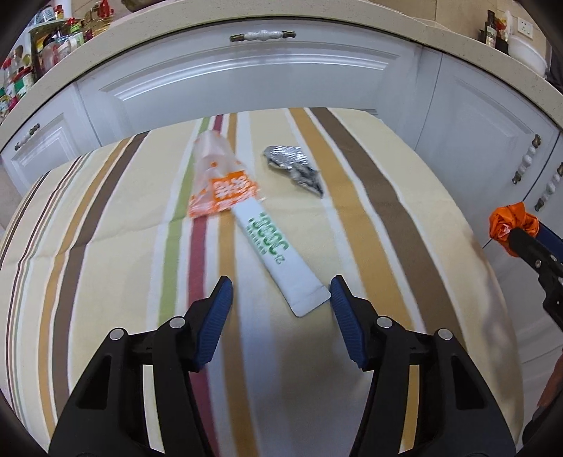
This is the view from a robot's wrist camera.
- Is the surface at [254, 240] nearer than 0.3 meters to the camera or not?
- yes
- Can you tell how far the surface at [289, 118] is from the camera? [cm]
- approx. 26.6 centimeters
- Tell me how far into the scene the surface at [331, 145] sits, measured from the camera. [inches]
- approx. 8.7 inches
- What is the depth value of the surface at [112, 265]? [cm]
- approx. 13.1 centimeters
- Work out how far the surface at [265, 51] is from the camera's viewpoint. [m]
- approx. 0.312 meters
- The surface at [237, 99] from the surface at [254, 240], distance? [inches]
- approx. 14.4 inches
